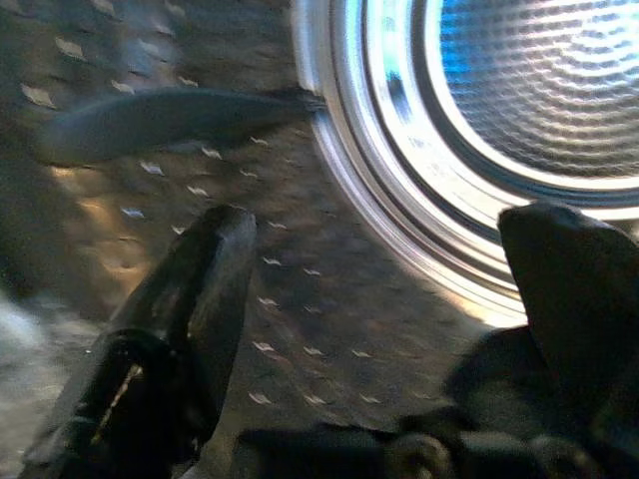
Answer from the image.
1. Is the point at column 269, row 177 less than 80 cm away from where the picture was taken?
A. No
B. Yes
B
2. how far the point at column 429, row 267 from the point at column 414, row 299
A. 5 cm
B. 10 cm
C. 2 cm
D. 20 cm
A
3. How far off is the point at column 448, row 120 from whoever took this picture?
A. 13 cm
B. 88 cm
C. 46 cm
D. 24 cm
C
